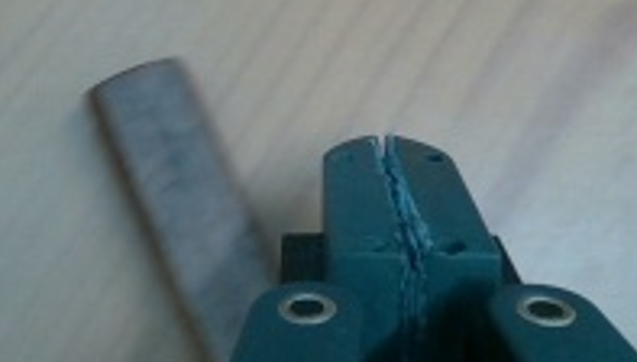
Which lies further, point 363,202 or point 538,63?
point 538,63

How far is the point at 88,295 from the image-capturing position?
0.348 ft

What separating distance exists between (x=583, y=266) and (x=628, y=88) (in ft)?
0.131

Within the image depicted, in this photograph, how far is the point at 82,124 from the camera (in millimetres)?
116

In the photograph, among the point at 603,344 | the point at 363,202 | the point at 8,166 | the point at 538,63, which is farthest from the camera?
the point at 538,63

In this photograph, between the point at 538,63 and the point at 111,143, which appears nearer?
the point at 111,143

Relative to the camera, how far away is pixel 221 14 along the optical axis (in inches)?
5.03

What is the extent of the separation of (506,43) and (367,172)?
2.35 inches

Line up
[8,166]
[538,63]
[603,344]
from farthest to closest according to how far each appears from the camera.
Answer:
1. [538,63]
2. [8,166]
3. [603,344]

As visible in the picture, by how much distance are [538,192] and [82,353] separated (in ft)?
0.265

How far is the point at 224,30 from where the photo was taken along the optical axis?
12.7 centimetres

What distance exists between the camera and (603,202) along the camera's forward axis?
0.128 metres

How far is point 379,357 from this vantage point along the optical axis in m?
0.078

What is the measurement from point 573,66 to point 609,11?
18 mm

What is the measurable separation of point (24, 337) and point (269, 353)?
0.178 ft

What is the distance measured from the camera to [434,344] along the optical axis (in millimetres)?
78

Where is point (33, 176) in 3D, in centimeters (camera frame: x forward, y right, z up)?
(11.1, -4.5, 0.1)

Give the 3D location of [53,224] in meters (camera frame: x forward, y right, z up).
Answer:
(0.109, -0.041, -0.007)

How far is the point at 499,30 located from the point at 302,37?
0.040m

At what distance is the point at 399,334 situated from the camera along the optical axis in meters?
0.078

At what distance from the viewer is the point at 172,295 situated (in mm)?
108

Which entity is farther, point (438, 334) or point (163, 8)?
point (163, 8)

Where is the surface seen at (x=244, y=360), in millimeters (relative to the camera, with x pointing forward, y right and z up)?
(64, -7, -16)
